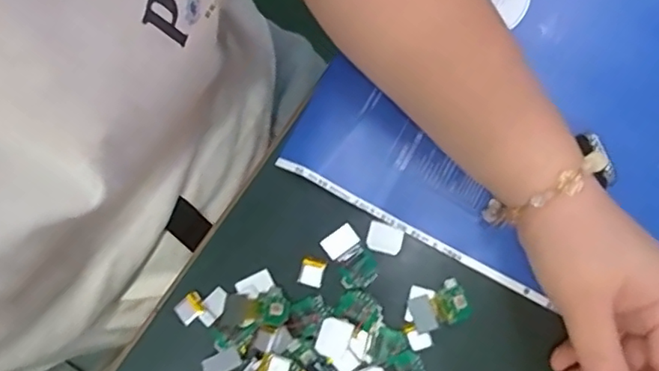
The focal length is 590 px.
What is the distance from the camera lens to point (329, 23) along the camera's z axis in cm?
35.8

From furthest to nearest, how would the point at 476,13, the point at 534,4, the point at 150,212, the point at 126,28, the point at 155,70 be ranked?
the point at 534,4 → the point at 150,212 → the point at 476,13 → the point at 155,70 → the point at 126,28

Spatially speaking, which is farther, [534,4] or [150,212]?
[534,4]

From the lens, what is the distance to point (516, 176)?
13.05 inches

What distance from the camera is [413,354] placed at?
34.5 cm

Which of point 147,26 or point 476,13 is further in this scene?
point 476,13

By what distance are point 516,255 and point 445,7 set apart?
158 mm

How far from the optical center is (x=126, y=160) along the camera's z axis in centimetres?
28.4

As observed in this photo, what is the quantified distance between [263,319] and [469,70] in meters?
0.185

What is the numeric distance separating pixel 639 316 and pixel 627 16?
215 mm

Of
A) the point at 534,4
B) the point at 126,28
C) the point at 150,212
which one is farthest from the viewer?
the point at 534,4

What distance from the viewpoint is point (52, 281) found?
30.2 cm

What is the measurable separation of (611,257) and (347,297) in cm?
14.8

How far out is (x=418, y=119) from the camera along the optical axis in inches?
14.10

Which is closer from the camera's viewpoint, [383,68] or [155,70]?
[155,70]

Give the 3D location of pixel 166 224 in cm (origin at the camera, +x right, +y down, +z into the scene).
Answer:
(-11.1, 2.7, 39.8)

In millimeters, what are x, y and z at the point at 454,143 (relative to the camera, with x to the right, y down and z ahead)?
(74, -25, 350)

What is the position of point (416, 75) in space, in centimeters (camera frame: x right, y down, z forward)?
(5.0, -6.4, 33.9)

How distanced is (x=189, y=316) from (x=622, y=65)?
0.328m

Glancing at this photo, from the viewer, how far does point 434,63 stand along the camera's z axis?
0.330m

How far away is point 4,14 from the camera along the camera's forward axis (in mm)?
207

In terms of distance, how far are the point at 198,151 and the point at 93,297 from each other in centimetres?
11.2

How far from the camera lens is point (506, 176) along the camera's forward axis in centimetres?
33.6
